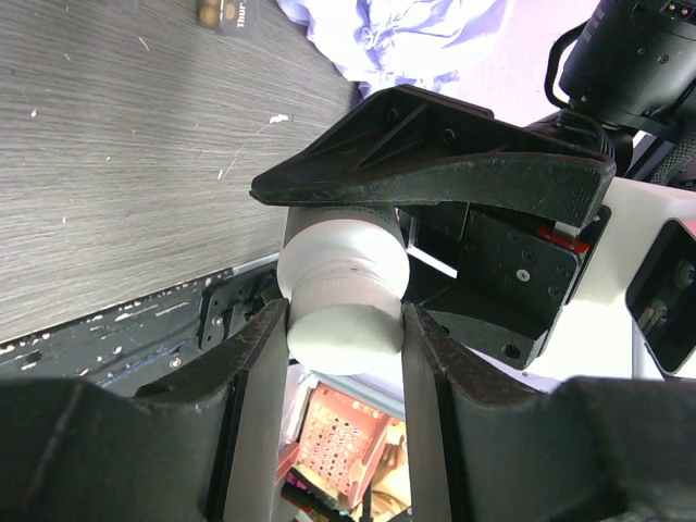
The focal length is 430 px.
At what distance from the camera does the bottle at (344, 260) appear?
That's 142 mm.
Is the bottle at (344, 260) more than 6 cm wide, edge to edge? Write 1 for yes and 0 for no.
0
